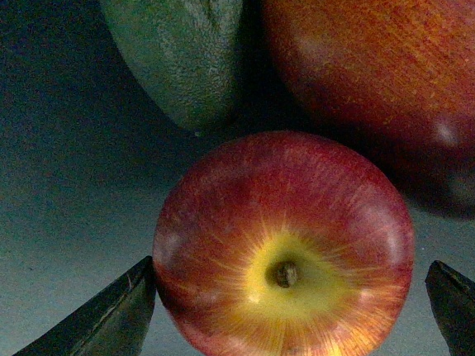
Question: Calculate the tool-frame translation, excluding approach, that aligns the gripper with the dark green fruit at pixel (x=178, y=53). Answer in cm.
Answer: The gripper should go 3.4 cm to the left and 5.8 cm up.

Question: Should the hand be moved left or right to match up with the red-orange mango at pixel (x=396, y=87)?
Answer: Right, no doubt.

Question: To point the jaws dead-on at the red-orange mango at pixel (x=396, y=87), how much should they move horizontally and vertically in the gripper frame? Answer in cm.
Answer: The alignment correction needed for the red-orange mango at pixel (x=396, y=87) in the tool frame is 2.8 cm to the right and 5.1 cm up.

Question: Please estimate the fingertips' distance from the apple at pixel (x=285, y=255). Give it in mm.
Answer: I estimate 19 mm.

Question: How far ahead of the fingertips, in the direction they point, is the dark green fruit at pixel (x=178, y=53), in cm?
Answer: I'd say 3.0 cm.

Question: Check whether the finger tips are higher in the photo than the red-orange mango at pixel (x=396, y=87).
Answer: No.

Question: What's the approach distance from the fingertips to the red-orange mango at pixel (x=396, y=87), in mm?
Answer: 16 mm.

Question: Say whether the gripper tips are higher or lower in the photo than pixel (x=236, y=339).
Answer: The gripper tips are higher in the photo.

